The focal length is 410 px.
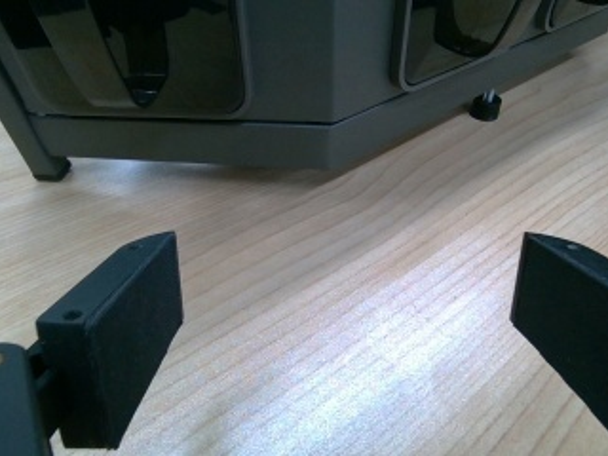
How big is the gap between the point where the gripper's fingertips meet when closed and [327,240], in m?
0.04

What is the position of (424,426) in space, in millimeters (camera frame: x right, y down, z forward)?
(31, 51, 105)

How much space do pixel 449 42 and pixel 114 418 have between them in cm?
15.2

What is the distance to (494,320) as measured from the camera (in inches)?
5.04

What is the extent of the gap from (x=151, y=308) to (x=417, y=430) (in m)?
0.07

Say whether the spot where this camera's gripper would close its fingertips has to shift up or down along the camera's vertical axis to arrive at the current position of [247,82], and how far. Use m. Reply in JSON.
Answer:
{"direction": "up", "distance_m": 0.054}

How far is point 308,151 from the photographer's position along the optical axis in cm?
15.0

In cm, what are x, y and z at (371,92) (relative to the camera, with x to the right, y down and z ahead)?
(2.4, -4.8, 14.7)

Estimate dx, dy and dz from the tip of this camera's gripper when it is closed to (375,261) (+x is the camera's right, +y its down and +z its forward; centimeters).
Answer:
(1.4, 0.4, 3.2)

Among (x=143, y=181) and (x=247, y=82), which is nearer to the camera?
(x=247, y=82)

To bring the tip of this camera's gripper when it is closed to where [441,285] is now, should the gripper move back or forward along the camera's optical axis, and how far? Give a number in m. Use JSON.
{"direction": "forward", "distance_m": 0.024}

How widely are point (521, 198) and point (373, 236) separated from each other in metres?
0.07

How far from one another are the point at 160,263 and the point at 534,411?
4.02 inches

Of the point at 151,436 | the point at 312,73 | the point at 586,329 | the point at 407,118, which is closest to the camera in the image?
the point at 586,329

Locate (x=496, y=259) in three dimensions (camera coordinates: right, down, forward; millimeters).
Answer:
(69, 11, 146)

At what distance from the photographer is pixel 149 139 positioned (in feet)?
0.51

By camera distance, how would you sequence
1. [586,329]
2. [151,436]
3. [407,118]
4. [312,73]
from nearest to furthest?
[586,329] < [151,436] < [312,73] < [407,118]

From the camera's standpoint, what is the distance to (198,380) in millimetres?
113

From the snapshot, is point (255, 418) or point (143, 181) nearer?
point (255, 418)

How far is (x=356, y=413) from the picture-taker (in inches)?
4.22

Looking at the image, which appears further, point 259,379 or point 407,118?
point 407,118

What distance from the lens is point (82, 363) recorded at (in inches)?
2.42

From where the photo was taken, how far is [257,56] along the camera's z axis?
0.426 ft

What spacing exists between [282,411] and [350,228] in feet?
0.24

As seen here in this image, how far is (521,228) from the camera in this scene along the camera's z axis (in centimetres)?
15.7

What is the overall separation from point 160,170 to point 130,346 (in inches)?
4.87

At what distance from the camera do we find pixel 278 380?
0.11 m
